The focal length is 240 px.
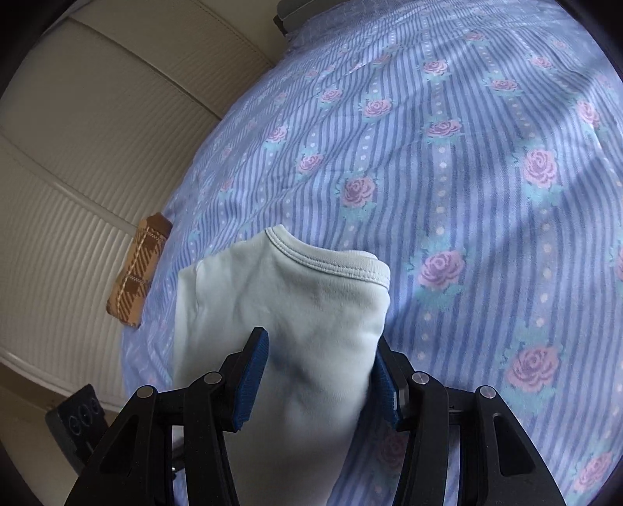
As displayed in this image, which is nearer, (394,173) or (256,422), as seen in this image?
(256,422)

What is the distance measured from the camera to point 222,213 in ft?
0.76

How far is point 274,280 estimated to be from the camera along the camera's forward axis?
0.12 meters

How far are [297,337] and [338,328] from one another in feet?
0.07

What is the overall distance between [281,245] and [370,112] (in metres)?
0.13

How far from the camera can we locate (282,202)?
0.18 m

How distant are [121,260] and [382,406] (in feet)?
4.16

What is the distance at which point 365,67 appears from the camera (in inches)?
7.13

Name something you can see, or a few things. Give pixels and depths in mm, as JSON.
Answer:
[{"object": "shirt", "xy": [311, 304], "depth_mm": 103}]

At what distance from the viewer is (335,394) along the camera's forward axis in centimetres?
8.4

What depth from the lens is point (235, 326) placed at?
0.441 ft

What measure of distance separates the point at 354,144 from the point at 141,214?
4.092 ft

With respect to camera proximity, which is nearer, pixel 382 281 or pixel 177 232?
pixel 382 281

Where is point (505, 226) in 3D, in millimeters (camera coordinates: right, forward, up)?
(79, 76, 17)

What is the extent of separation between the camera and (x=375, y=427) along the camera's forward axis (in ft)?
0.27

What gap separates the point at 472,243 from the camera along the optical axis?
0.09m

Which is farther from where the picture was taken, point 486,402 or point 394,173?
point 394,173

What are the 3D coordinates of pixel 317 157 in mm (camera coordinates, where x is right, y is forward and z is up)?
(2, 170, 85)
